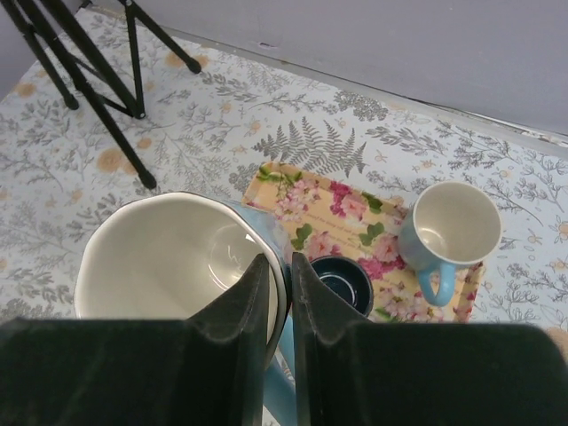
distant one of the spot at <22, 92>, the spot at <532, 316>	the spot at <22, 92>
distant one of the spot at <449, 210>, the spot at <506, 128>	the spot at <506, 128>
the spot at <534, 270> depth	402 millimetres
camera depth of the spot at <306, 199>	455 millimetres
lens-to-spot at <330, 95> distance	513 millimetres
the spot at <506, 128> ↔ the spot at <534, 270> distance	201 millimetres
